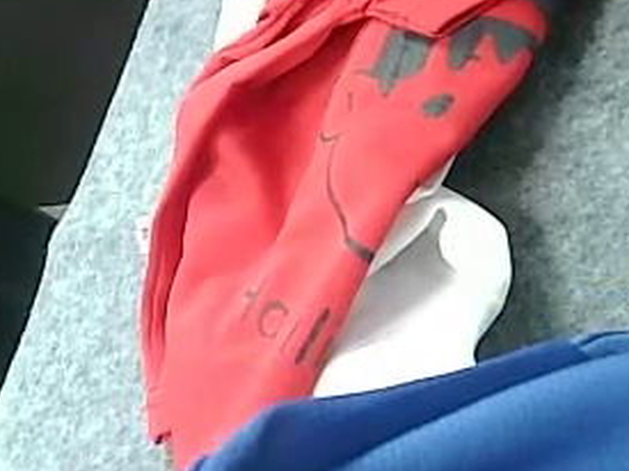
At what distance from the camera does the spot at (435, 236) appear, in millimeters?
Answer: 308
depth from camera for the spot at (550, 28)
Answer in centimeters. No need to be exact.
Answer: 34
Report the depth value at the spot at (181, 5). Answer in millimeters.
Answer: 506
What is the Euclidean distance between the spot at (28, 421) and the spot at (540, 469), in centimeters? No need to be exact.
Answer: 34
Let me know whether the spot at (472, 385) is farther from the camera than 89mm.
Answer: yes
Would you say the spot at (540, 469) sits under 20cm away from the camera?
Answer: yes
